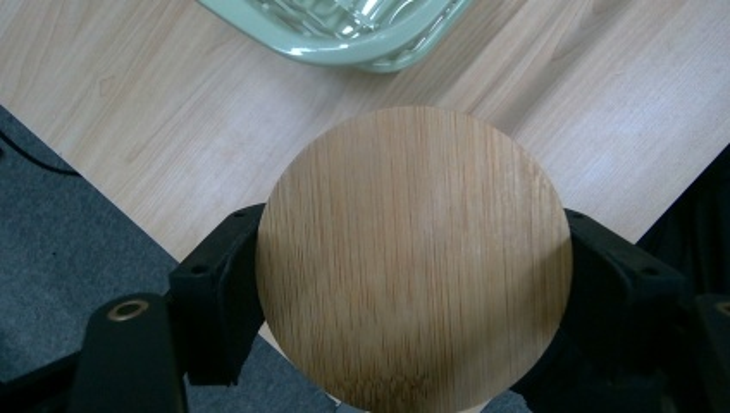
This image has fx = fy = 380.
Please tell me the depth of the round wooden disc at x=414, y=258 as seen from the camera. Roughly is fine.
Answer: About 7 centimeters.
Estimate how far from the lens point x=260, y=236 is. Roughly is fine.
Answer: About 7 centimeters.
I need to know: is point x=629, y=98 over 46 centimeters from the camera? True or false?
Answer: False.
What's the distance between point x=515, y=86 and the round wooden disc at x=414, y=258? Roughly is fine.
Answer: About 27 centimeters.
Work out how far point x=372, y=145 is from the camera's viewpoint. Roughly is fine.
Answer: About 7 centimeters.
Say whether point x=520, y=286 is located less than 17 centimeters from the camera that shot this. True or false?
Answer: True.
